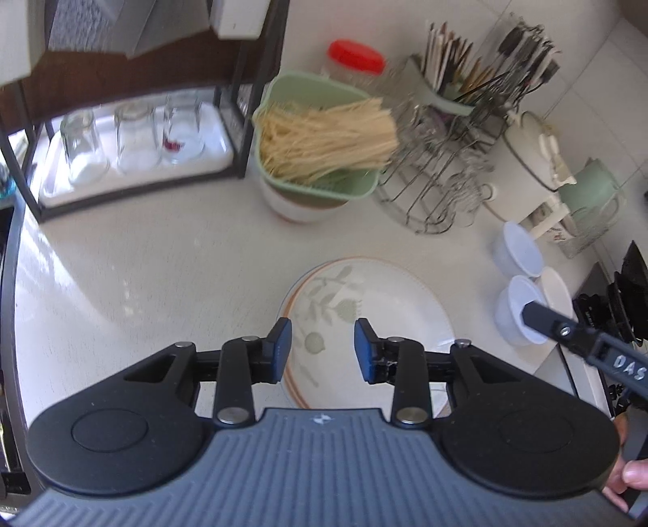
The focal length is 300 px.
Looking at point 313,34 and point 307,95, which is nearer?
point 307,95

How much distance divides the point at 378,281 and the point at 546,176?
1.403 feet

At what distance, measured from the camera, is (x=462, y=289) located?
41.9 centimetres

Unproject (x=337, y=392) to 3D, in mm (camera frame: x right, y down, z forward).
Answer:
(14, 136, 277)

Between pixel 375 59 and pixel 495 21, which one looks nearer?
pixel 375 59

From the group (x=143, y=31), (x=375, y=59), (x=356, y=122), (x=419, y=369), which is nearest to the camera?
(x=419, y=369)

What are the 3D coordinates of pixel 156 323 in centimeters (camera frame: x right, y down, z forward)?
(-16.2, 6.7, 25.7)

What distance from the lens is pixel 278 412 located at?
0.198 ft

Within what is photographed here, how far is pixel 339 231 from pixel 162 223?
0.222 m

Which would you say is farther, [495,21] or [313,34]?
[495,21]

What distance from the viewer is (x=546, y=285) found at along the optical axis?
489 millimetres

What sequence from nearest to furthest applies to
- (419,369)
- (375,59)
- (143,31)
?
1. (419,369)
2. (143,31)
3. (375,59)

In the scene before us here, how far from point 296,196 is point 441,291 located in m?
0.243

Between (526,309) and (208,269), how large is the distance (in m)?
0.298

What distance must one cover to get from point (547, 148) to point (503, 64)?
0.226 m

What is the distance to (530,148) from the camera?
448mm

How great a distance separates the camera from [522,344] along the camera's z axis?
37.9 cm

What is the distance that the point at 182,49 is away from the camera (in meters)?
0.263

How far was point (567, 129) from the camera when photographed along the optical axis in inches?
31.67

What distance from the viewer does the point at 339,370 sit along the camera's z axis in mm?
291

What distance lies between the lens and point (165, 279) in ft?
0.929

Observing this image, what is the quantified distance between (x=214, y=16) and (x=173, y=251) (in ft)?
0.812

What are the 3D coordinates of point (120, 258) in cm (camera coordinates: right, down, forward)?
(-21.8, 0.4, 27.4)
